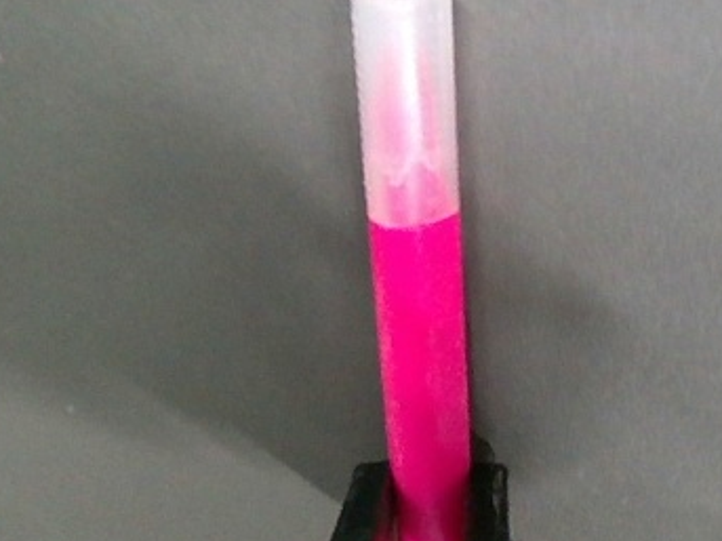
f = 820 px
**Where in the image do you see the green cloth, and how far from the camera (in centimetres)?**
Not in view.

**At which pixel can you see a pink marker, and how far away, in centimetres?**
(417, 382), 13.5 cm

